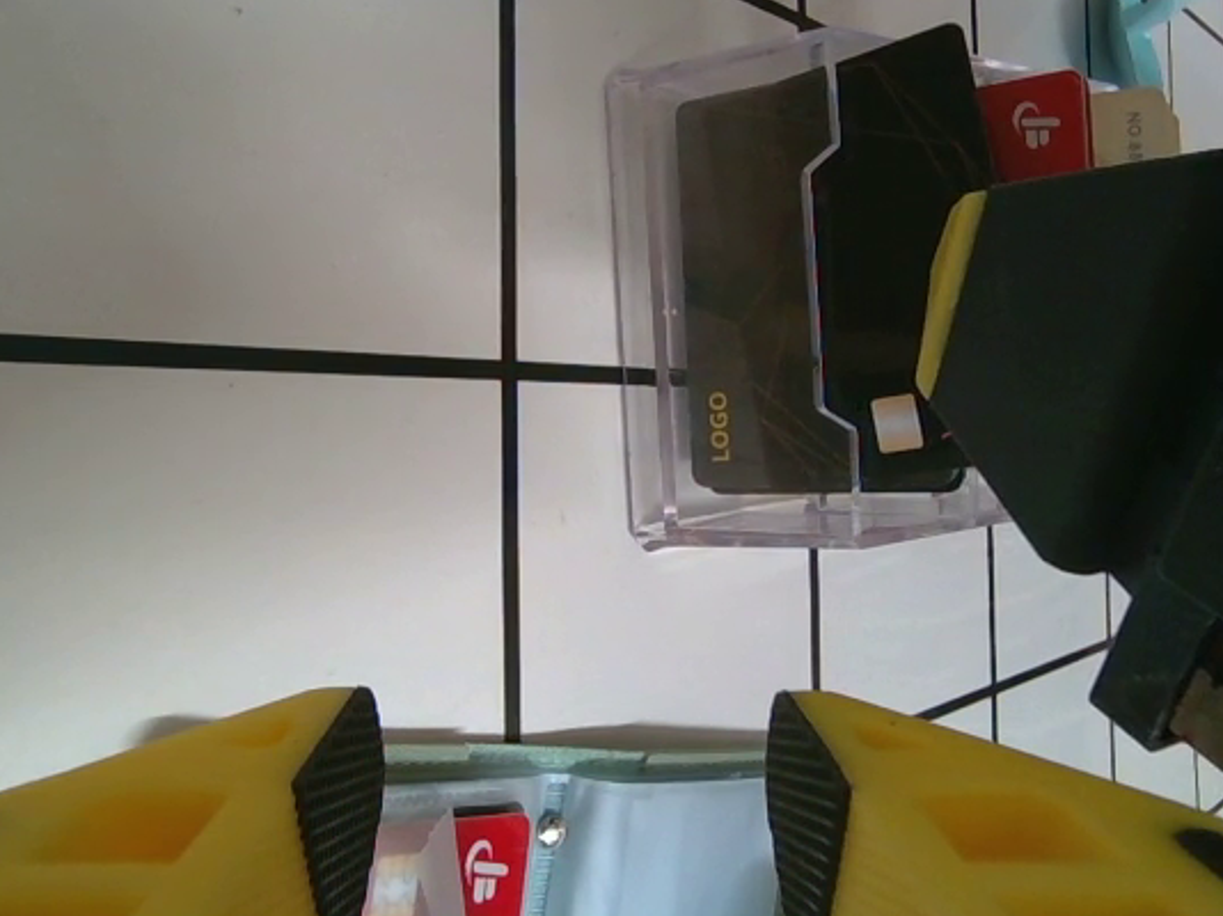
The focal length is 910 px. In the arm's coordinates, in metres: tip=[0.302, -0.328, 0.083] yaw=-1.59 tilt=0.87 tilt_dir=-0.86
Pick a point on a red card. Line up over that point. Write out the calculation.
Red card: pixel (491, 841)
Spot straight below the gripper: (278, 633)
Gap right in the image ≈ 0.037 m
Gap up in the image ≈ -0.040 m
Image right, in the arm's axes = (cos(yaw), sin(yaw)) = (cos(-1.59), sin(-1.59)) = (-0.019, -1.000)
Image up, in the arm's axes = (-sin(yaw), cos(yaw)) = (1.000, -0.019)
Move = gap right × image right + gap up × image up = 0.037 × (-0.019, -1.000) + (-0.040) × (1.000, -0.019) = (-0.041, -0.036) m
Target = tip + move = (0.302, -0.328) + (-0.041, -0.036) = (0.261, -0.364) m
Distance to move = √((-0.041)² + (-0.036)²) = 0.055 m
Already lined up (within 0.02 m)? 0.055 ≥ 0.02, so no
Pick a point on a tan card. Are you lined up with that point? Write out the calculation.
Tan card: pixel (1132, 122)
Spot straight below the gripper: (278, 633)
Gap right in the image ≈ 0.172 m
Gap up in the image ≈ 0.107 m
Image right, in the arm's axes = (cos(yaw), sin(yaw)) = (cos(-1.59), sin(-1.59)) = (-0.019, -1.000)
Image up, in the arm's axes = (-sin(yaw), cos(yaw)) = (1.000, -0.019)
Move = gap right × image right + gap up × image up = 0.172 × (-0.019, -1.000) + 0.107 × (1.000, -0.019) = (0.104, -0.174) m
Target = tip + move = (0.302, -0.328) + (0.104, -0.174) = (0.406, -0.502) m
Distance to move = √(0.104² + (-0.174)²) = 0.203 m
Lined up (within 0.02 m)? 0.203 ≥ 0.02, so no
